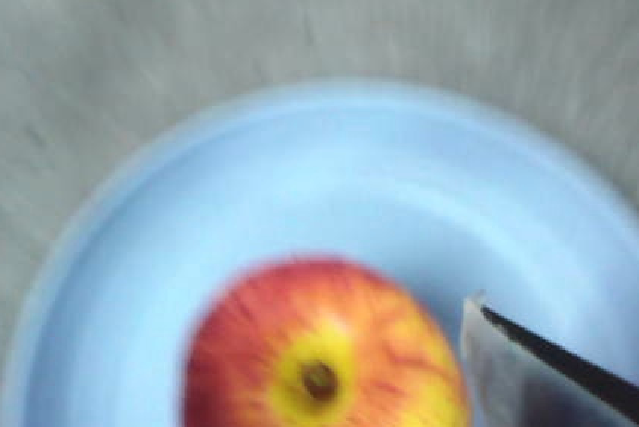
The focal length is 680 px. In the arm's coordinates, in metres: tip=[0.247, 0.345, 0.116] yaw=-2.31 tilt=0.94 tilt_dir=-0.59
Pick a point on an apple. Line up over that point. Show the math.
Apple: pixel (324, 411)
Going straight down, the gripper lands at: (255, 360)
Error right in the image ~ 0.014 m
Error up in the image ~ -0.011 m
Image right, in the arm's axes = (cos(yaw), sin(yaw)) = (cos(-2.31), sin(-2.31)) = (-0.674, -0.739)
Image up, in the arm's axes = (-sin(yaw), cos(yaw)) = (0.739, -0.674)
Move = error right * image right + error up * image up = 0.014 * (-0.674, -0.739) + (-0.011) * (0.739, -0.674) = (-0.018, -0.003) m
Target = tip + move = (0.247, 0.345) + (-0.018, -0.003) = (0.229, 0.342) m
Length of the move = sqrt((-0.018)**2 + (-0.003)**2) = 0.018 m
Lined up to begin with (within 0.02 m)? 0.018 < 0.02, so yes
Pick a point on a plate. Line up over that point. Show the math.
Plate: pixel (196, 222)
Going straight down, the gripper lands at: (255, 360)
Error right in the image ~ -0.033 m
Error up in the image ~ 0.077 m
Image right, in the arm's axes = (cos(yaw), sin(yaw)) = (cos(-2.31), sin(-2.31)) = (-0.674, -0.739)
Image up, in the arm's axes = (-sin(yaw), cos(yaw)) = (0.739, -0.674)
Move = error right * image right + error up * image up = -0.033 * (-0.674, -0.739) + 0.077 * (0.739, -0.674) = (0.079, -0.028) m
Target = tip + move = (0.247, 0.345) + (0.079, -0.028) = (0.326, 0.317) m
Length of the move = sqrt(0.079**2 + (-0.028)**2) = 0.084 m
Lined up to begin with (within 0.02 m)? 0.084 >= 0.02, so no
